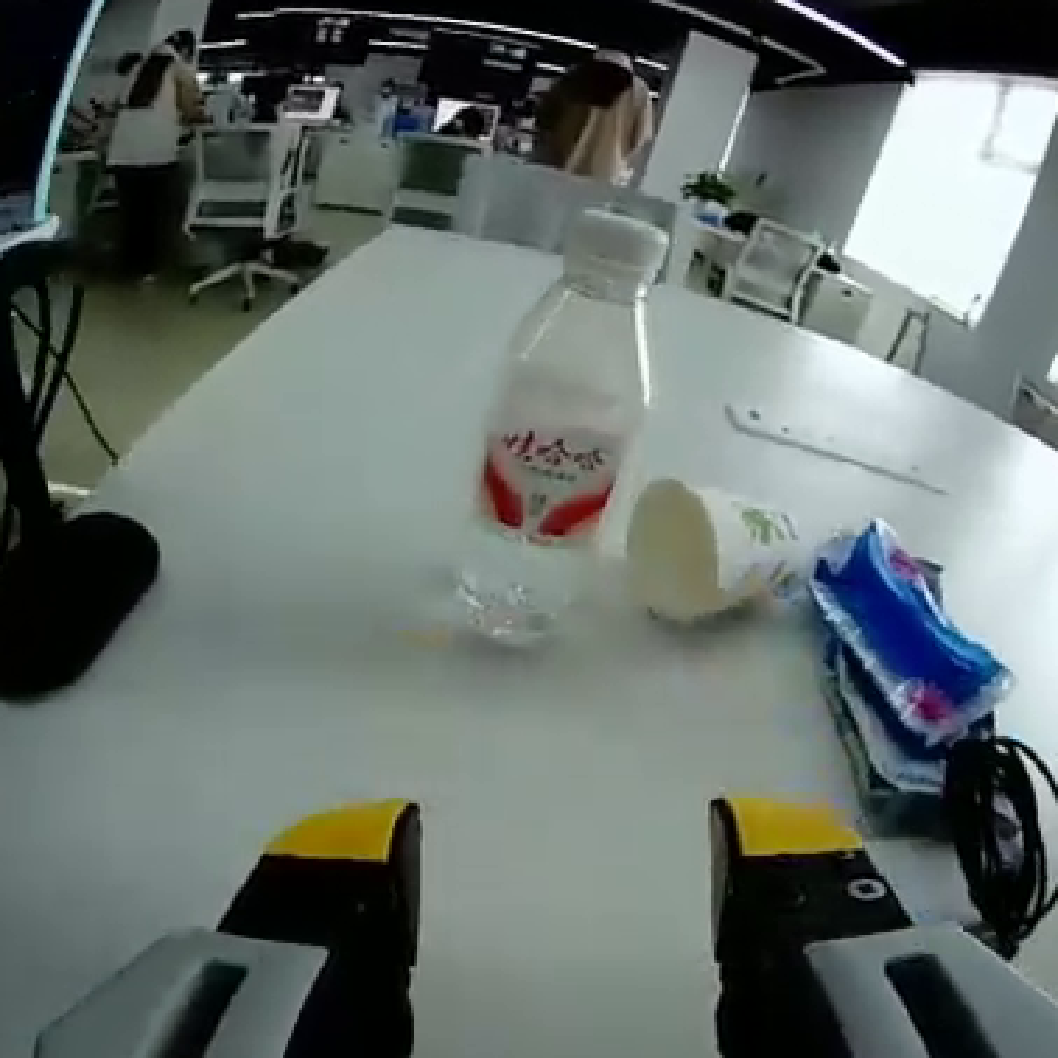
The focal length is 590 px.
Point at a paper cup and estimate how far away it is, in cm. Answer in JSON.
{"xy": [715, 552], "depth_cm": 25.6}
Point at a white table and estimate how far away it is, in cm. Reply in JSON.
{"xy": [323, 720], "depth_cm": 19.9}
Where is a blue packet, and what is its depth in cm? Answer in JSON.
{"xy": [905, 631], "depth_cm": 28.5}
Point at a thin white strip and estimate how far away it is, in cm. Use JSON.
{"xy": [835, 454], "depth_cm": 54.8}
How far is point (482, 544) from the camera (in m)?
0.226
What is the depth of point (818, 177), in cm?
416.1
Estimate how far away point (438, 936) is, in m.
0.150
